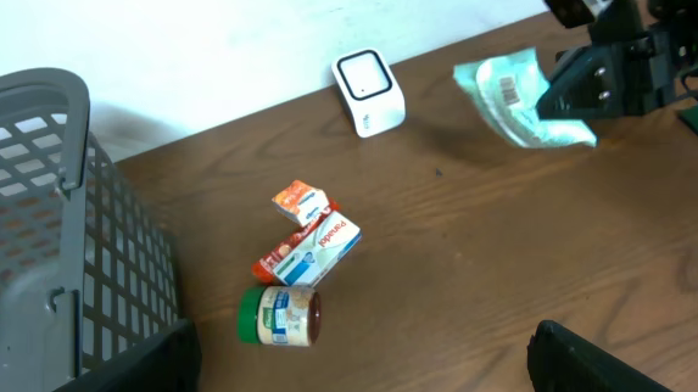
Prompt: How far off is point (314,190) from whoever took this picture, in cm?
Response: 56.5 centimetres

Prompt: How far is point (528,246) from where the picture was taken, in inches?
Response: 20.8 inches

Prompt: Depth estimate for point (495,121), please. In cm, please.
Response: 35.4 centimetres

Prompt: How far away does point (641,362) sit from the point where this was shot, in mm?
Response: 434 millimetres

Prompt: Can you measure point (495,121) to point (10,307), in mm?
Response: 639 millimetres

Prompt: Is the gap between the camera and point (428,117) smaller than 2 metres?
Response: yes

